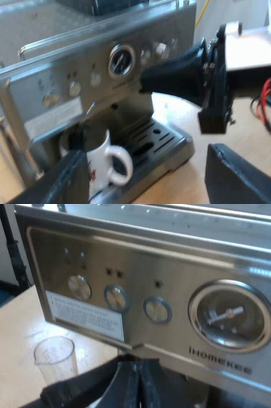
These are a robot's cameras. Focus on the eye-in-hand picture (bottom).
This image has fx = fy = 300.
The distance between the lens and the gauge at (230, 313) is 6.5 inches.
Looking through the camera, the point at (241, 394) is about 7.4 inches away.
Between the point at (252, 253) and the point at (28, 333), the one closer to the camera is the point at (252, 253).
In terms of distance to the camera, between the point at (161, 400) and the point at (164, 234) the larger belongs to the point at (164, 234).
From the look of it, the point at (205, 255) is 6.0 inches from the camera.
The estimated distance from the point at (252, 253) to the point at (241, 394) is 3.7 inches.
